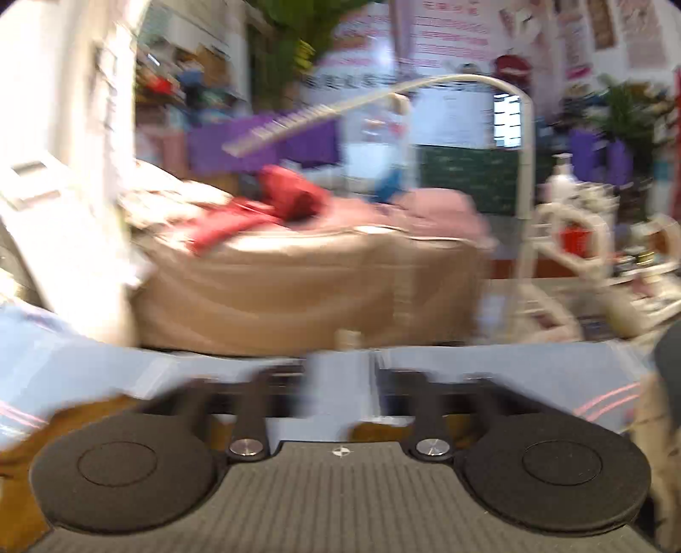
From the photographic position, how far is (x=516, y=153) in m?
3.062

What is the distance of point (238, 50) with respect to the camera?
2.530m

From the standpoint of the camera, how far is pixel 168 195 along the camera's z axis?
3.606 feet

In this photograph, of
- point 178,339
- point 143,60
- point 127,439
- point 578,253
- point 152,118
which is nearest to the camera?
point 127,439

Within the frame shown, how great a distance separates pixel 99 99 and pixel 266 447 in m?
1.310

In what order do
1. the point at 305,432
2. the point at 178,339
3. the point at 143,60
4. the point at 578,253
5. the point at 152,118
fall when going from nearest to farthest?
1. the point at 305,432
2. the point at 578,253
3. the point at 178,339
4. the point at 143,60
5. the point at 152,118

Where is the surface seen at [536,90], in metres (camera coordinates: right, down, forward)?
(2.395, -2.329, 2.888)

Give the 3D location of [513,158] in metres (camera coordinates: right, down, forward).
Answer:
(1.927, -1.365, 3.035)

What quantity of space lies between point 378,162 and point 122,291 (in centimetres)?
241.7

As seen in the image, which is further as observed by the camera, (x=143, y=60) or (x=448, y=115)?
(x=448, y=115)

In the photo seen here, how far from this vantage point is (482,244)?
116.4 cm

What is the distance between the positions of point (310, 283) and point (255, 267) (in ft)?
0.600

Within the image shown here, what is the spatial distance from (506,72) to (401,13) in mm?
1417

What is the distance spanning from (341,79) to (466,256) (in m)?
3.122

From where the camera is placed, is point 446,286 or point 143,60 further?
point 143,60

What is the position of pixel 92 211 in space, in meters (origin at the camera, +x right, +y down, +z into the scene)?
(-0.887, -0.242, 0.857)

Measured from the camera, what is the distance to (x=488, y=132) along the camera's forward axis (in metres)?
3.238

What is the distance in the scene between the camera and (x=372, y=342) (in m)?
1.112

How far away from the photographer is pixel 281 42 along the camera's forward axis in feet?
9.450

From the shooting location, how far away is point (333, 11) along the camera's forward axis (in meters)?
2.806

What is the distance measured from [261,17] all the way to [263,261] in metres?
3.475

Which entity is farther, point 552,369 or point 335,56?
point 335,56

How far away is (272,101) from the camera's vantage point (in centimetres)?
315.5
